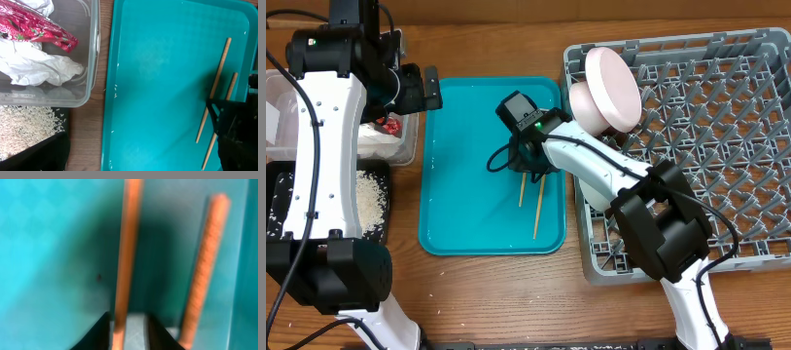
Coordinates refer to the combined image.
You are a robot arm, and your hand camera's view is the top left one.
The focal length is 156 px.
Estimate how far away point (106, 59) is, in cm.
29.7
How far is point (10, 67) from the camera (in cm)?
23.0
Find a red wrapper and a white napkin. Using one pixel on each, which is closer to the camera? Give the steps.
Red wrapper: at (34, 30), depth ≈ 21.7 cm
White napkin: at (34, 66), depth ≈ 24.3 cm
Comparison: 21.7 < 24.3
Closer: red wrapper
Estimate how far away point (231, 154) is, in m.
0.082
